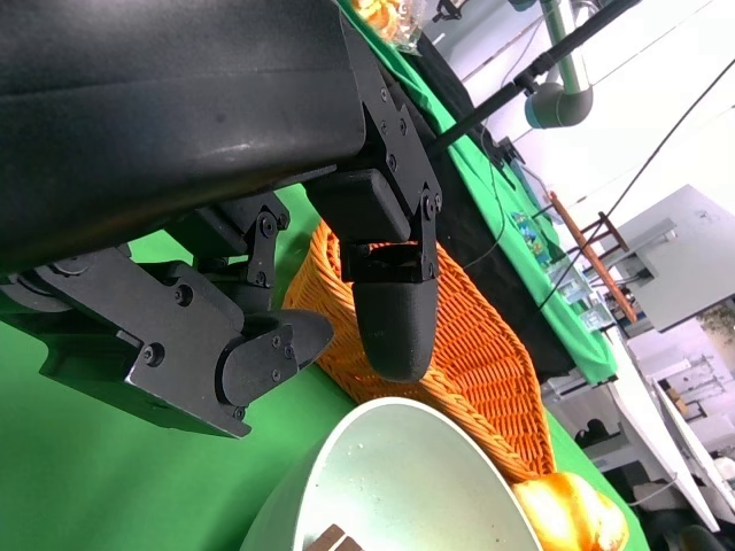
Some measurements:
From the camera, how far is pixel <623, 214>? I need it in mm. Roughly is fine. Spell it out.
One thousand eight hundred ninety-eight millimetres
I'd like the distance from the camera to pixel <435, 463>. I need it in mm. Roughly is fine. Spell it out.
Two hundred ninety-six millimetres
I'm trying to figure out if pixel <32, 494> or pixel <176, 489> is closer to the camera. Which?
Pixel <32, 494>
